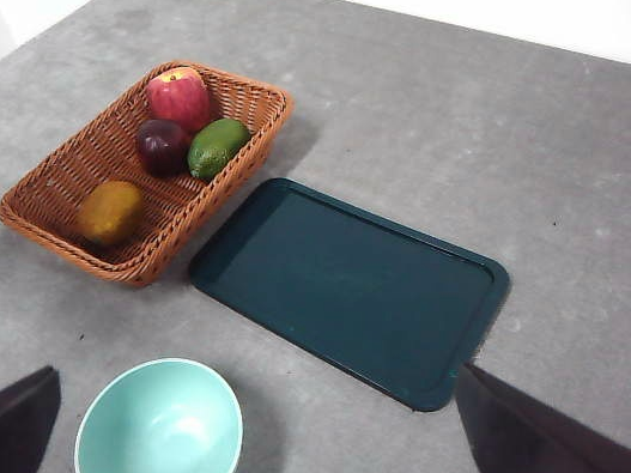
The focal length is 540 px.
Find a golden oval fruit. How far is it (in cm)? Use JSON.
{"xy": [110, 212], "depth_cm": 52.9}
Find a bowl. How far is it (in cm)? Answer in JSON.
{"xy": [159, 442], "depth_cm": 42.7}
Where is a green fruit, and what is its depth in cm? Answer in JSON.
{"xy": [217, 146], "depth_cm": 55.7}
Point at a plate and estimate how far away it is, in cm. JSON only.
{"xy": [351, 285], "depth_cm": 49.7}
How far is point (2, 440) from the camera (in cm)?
9.9
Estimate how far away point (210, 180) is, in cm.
57.4
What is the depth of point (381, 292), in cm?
48.9
